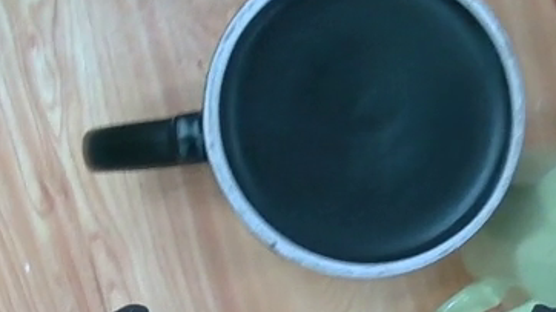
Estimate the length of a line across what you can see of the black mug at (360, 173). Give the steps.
True size ≈ 9.7 cm
Edges: (232, 20), (433, 260)
Size in pixels = √((433 - 232)² + (260 - 20)²) = 313 px
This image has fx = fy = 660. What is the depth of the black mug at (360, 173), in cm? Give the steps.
Distance = focal length × true size / size in pixels = 660 × 9.7 / 313 = 20.5 cm
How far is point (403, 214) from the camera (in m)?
0.21
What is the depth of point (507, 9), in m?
0.32
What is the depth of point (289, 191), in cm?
20.8
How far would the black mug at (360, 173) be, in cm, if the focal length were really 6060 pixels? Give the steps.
Distance = focal length × true size / size in pixels = 6060 × 9.7 / 313 = 187.8 cm
